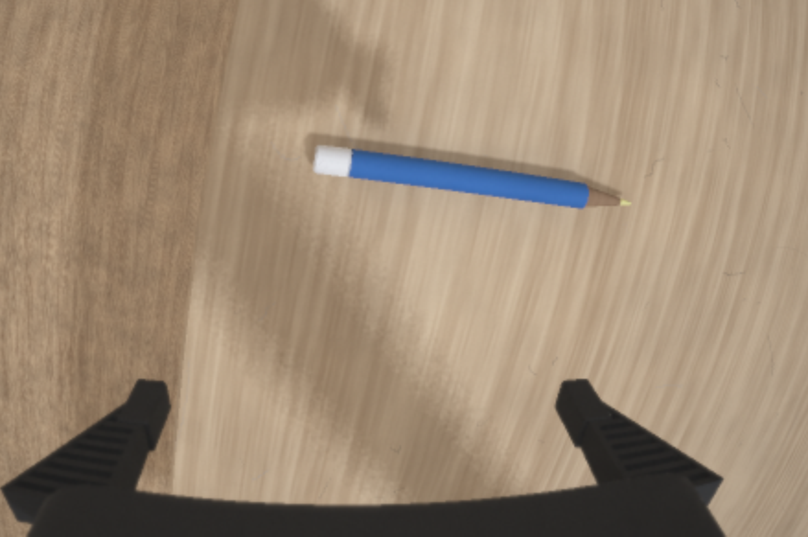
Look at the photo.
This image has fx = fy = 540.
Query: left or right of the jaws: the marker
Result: Right
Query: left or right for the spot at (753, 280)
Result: Right
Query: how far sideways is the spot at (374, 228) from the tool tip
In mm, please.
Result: Right by 9mm
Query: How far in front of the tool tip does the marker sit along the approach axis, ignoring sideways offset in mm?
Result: Roughly 102mm
